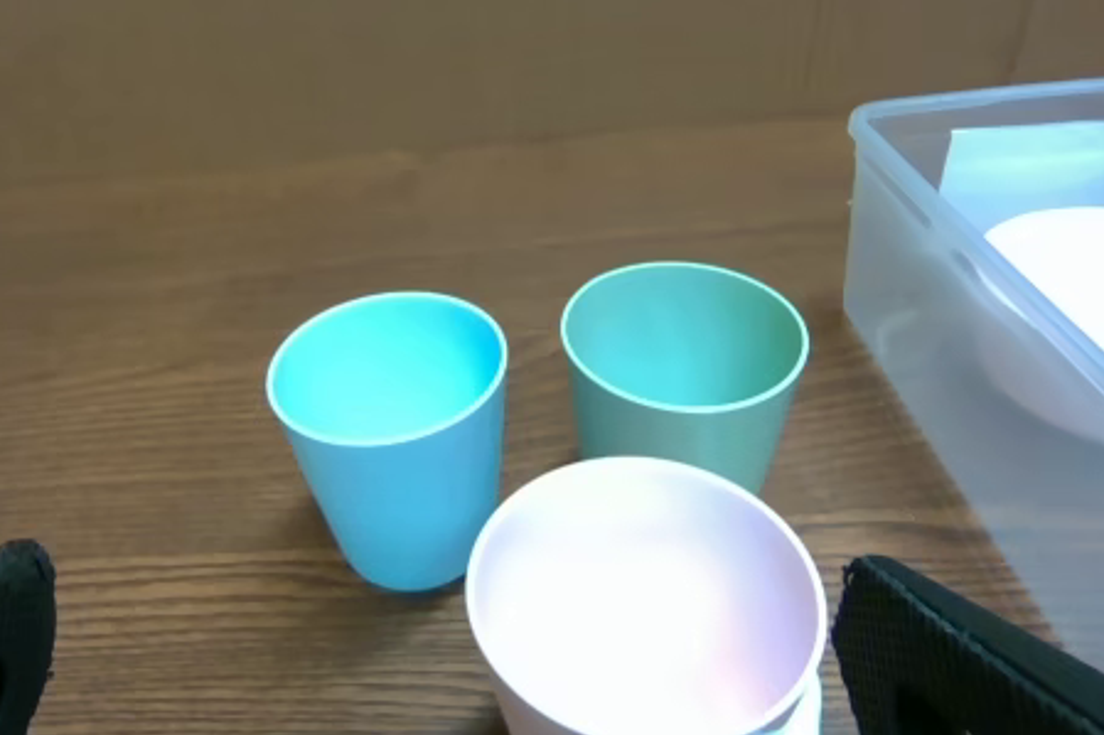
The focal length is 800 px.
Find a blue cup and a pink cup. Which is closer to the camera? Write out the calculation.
Blue cup: pixel (387, 369), depth ≈ 29.0 cm
Pink cup: pixel (642, 581), depth ≈ 21.9 cm
Comparison: 21.9 < 29.0
Closer: pink cup
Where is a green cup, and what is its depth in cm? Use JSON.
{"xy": [687, 342], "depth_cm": 29.4}
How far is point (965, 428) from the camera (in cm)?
27.6
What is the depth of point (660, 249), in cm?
44.9
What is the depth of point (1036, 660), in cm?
6.8
